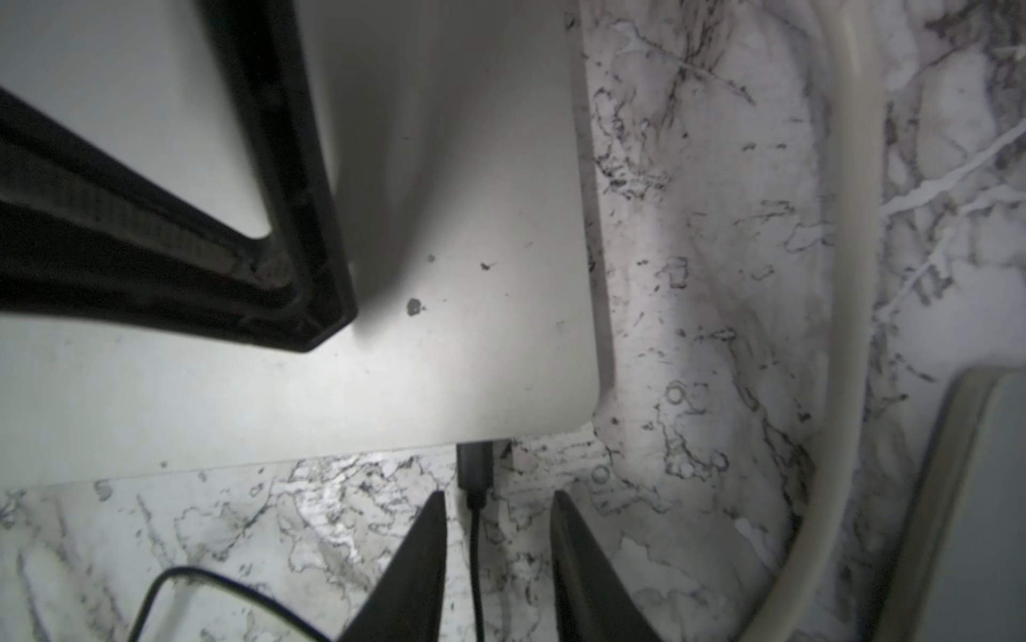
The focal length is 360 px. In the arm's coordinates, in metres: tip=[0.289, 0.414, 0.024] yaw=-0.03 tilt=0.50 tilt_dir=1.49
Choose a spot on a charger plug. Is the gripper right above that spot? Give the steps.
Charger plug: at (475, 466)
Going straight down, the gripper lands at: (501, 493)
Error right in the picture ≈ -0.007 m
Error up in the picture ≈ 0.011 m
Picture right, in the arm's axes = (cos(yaw), sin(yaw)) = (cos(-0.03), sin(-0.03)) = (1.000, -0.030)
Picture up, in the arm's axes = (-sin(yaw), cos(yaw)) = (0.030, 1.000)
Move = error right × picture right + error up × picture up = -0.007 × (1.000, -0.030) + 0.011 × (0.030, 1.000) = (-0.007, 0.011) m
Target = tip + move = (0.289, 0.414) + (-0.007, 0.011) = (0.282, 0.425) m
Distance to move = √((-0.007)² + 0.011²) = 0.013 m
Lined up (within 0.02 m)? 0.013 < 0.02, so yes
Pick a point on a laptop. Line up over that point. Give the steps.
Laptop: at (444, 344)
Going straight down, the gripper lands at: (501, 493)
Error right in the picture ≈ -0.015 m
Error up in the picture ≈ 0.042 m
Picture right, in the arm's axes = (cos(yaw), sin(yaw)) = (cos(-0.03), sin(-0.03)) = (1.000, -0.030)
Picture up, in the arm's axes = (-sin(yaw), cos(yaw)) = (0.030, 1.000)
Move = error right × picture right + error up × picture up = -0.015 × (1.000, -0.030) + 0.042 × (0.030, 1.000) = (-0.014, 0.042) m
Target = tip + move = (0.289, 0.414) + (-0.014, 0.042) = (0.275, 0.456) m
Distance to move = √((-0.014)² + 0.042²) = 0.044 m
Lined up before the move (within 0.02 m)? 0.044 ≥ 0.02, so no
